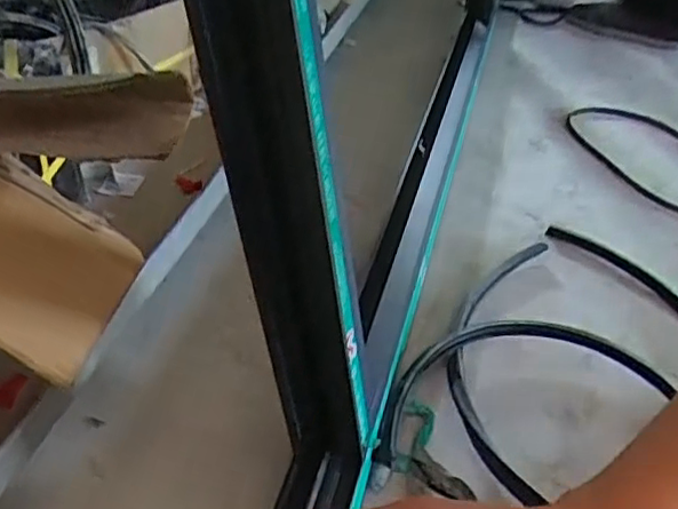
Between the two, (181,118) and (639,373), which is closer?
(181,118)

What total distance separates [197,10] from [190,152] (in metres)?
0.399

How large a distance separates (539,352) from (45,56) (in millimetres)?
609

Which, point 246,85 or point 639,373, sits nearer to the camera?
point 246,85

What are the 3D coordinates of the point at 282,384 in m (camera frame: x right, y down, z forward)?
(-0.048, 0.110, 0.587)

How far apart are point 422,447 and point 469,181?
477mm

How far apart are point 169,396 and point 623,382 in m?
0.491

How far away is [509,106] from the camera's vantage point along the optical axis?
3.942 feet

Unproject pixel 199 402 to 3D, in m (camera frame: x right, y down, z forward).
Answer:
(-0.148, 0.156, 0.728)

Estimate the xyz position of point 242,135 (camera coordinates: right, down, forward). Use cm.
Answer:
(-6.1, -7.5, 43.5)

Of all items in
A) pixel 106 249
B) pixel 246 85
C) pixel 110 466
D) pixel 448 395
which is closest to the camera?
pixel 246 85

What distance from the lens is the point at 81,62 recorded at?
2.650 ft

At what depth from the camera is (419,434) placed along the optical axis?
0.712m

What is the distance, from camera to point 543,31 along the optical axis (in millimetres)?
1514

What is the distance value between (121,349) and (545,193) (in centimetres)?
66.7

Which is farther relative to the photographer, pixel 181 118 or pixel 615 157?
pixel 615 157

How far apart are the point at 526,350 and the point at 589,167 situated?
0.463 meters

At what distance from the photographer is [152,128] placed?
1.675 feet

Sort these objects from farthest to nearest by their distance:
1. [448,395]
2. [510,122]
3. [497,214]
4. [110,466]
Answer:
[510,122], [497,214], [448,395], [110,466]

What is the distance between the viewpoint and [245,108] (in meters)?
0.423

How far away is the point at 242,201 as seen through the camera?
1.578 feet

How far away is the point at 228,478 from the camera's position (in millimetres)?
666

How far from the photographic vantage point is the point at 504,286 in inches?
35.33
